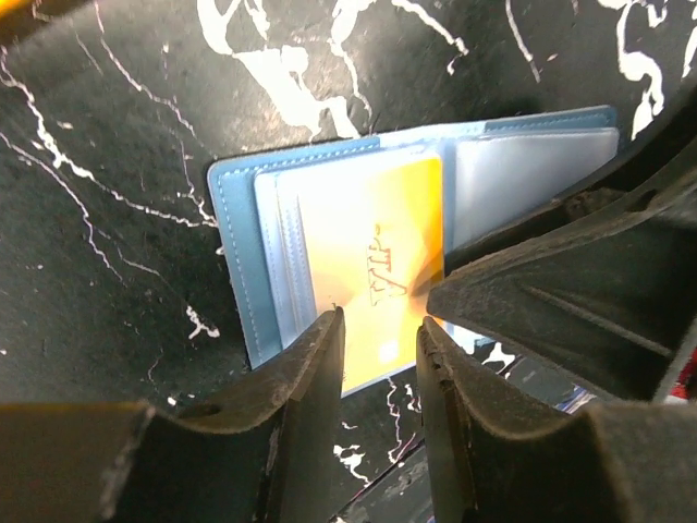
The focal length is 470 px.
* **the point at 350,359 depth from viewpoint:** 18.3 centimeters.
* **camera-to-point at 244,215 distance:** 15.4 centimeters.
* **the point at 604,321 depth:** 13.7 centimeters.
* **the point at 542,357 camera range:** 15.3 centimeters.
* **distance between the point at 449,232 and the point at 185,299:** 9.9 centimeters.
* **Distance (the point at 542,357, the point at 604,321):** 2.5 centimeters.
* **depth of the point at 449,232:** 18.2 centimeters.
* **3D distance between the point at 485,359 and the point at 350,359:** 8.8 centimeters.
